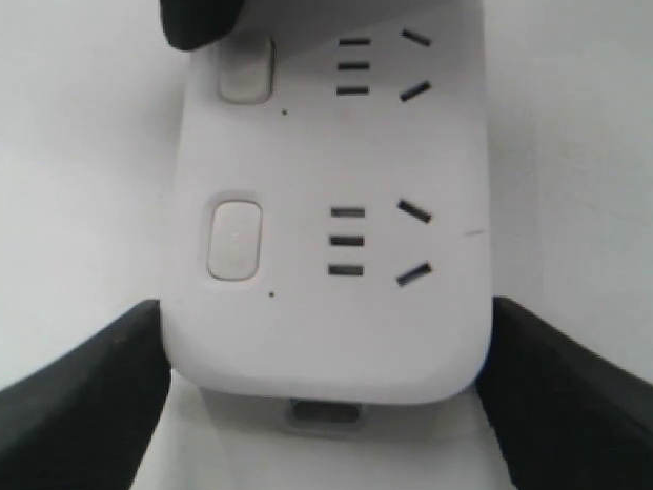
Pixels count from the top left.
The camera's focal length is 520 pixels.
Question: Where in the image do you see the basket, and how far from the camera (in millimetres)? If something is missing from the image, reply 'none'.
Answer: none

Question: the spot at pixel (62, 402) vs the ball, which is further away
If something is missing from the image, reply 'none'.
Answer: none

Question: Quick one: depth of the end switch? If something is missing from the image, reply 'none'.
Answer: 115 millimetres

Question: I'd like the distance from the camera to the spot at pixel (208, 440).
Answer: 135 millimetres

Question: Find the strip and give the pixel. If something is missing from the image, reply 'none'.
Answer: (333, 306)

